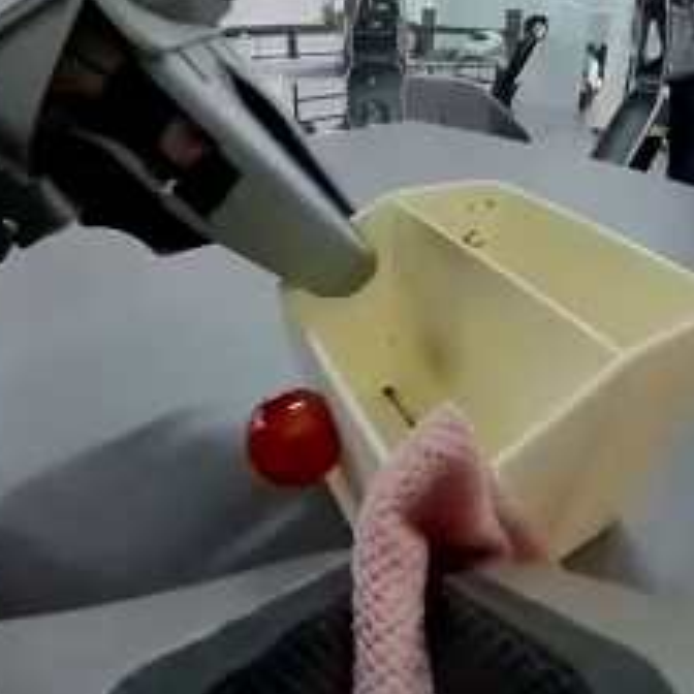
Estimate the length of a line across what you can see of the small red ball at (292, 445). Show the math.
Actual span ≈ 3.0 cm
Edges: (277, 399), (306, 484)
Apparent span = √((306 - 277)² + (484 - 399)²) = 90 px
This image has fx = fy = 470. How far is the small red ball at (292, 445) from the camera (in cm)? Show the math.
Depth = focal length · actual span / apparent span = 470 · 3.0 / 90 = 15.7 cm
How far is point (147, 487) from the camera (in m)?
0.180
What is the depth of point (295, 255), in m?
0.147
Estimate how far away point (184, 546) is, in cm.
15.9
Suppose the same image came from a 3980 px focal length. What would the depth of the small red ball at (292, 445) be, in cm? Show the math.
Depth = focal length · actual span / apparent span = 3980 · 3.0 / 90 = 132.7 cm
